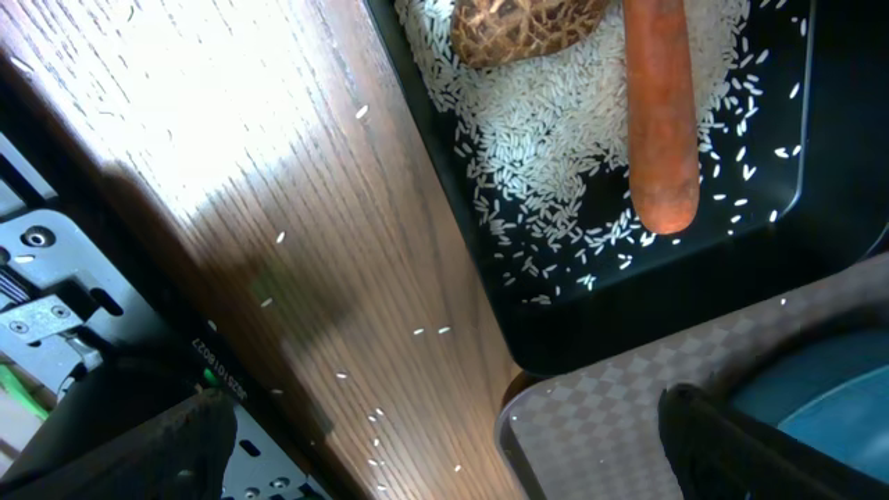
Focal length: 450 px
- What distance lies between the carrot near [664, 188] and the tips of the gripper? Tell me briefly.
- Close to 14.8 cm.
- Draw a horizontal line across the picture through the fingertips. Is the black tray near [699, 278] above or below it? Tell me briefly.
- In the picture, the black tray near [699, 278] is above the fingertips.
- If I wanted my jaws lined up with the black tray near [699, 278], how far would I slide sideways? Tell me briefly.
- Roughly 13.6 cm right.
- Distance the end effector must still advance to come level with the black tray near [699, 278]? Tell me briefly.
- 14.0 cm forward.
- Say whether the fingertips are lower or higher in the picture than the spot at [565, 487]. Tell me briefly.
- In the picture, the fingertips appear higher than the spot at [565, 487].
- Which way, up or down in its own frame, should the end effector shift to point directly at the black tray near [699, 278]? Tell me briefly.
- Move down.
